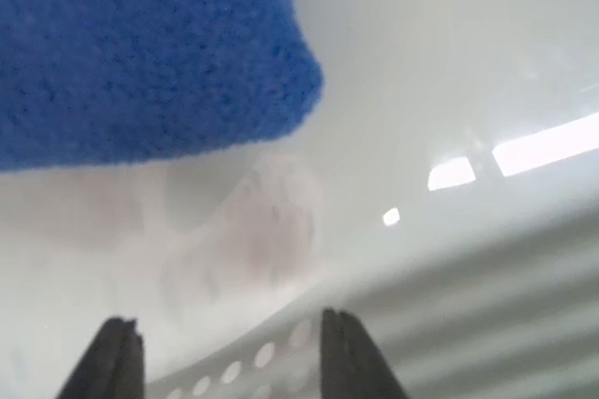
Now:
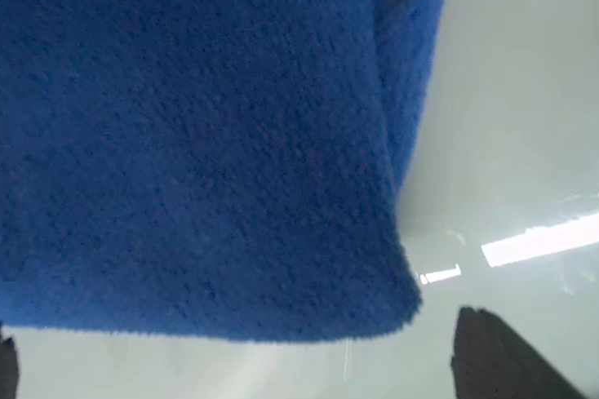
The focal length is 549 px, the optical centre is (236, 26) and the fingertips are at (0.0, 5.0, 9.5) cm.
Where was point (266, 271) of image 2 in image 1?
[105, 49]
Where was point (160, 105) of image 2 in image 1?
out of view
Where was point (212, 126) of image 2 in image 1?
out of view
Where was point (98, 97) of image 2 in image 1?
out of view
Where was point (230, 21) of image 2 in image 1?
out of view
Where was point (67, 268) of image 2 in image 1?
out of view
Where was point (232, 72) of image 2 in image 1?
out of view
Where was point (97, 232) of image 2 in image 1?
out of view
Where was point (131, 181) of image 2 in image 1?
out of view
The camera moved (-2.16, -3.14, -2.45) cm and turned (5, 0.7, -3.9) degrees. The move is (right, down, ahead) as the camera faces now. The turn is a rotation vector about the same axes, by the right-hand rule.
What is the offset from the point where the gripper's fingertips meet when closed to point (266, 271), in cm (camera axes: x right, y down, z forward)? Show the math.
In image 1: (105, 49)
Lens distortion: small
With the camera's turn undone = (105, 49) rotated by (-5, -0.7, 3.9) degrees = (94, 88)
Disparity in y = 88 - 271 = -183 px
Pixels from centre = 88 - 26 = 62 px
Depth = (focal length × move down - pixels from centre × move ahead) / disparity = (549 × (-3.14) - 62 × (-2.45)) / (-183) = (-1723.86 - (-151.9)) / (-183) = -1571.96 / (-183) = 8.6 cm
Right of the camera ≈ 0.5 cm
Down from the camera ≈ 3.6 cm
Offset = (right, down, depth) - fingertips = (0.5, 3.6, 8.6) - (0.0, 5.0, 9.5) = (0.5, -1.4, -0.9) cm
If I closed now, would that point be between the fingertips? maybe
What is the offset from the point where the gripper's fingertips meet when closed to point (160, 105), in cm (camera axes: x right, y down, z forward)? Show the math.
In image 1: out of view, so can't triangulate
Depth ≈ 9.4 cm
Right of the camera = (x - centre x) × depth / focal length = (160 - 236) × 9.4 / 549 = -1.3 cm
Down from the camera = (y - centre y) × depth / focal length = (105 - 26) × 9.4 / 549 = 1.4 cm
Offset = (right, down, depth) - fingertips = (-1.3, 1.4, 9.4) - (0.0, 5.0, 9.5) = (-1.3, -3.6, -0.1) cm
If I closed now, would that point be between the fingertips? no
